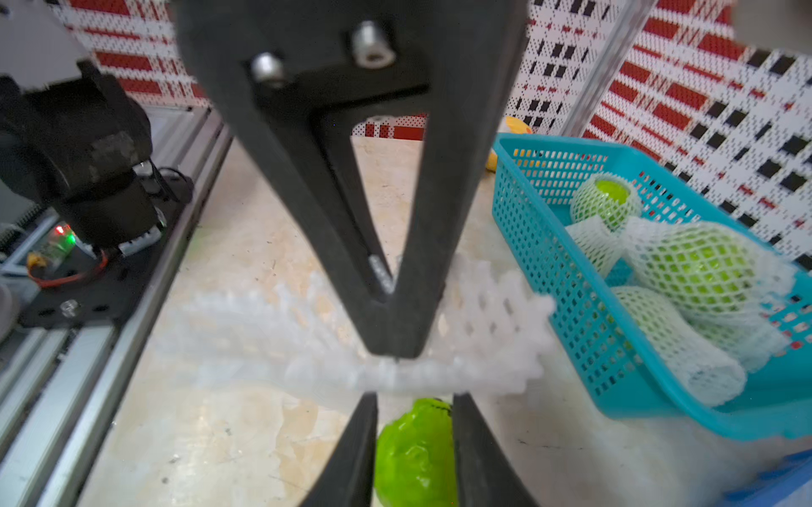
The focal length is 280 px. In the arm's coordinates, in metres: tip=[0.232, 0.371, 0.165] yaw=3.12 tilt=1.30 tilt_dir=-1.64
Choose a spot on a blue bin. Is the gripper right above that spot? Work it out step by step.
Blue bin: at (630, 382)
Spot straight below the gripper: (369, 498)
Error right in the picture ≈ 0.189 m
Error up in the picture ≈ 0.064 m
Picture right, in the arm's axes = (cos(yaw), sin(yaw)) = (cos(3.12), sin(3.12)) = (-1.000, 0.022)
Picture up, in the arm's axes = (-sin(yaw), cos(yaw)) = (-0.022, -1.000)
Move = error right * picture right + error up * picture up = 0.189 * (-1.000, 0.022) + 0.064 * (-0.022, -1.000) = (-0.190, -0.060) m
New position = tip + move = (0.232, 0.371) + (-0.190, -0.060) = (0.042, 0.311) m
Distance to move = sqrt((-0.190)^2 + (-0.060)^2) = 0.199 m
Lined up (within 0.02 m)? 0.199 >= 0.02, so no
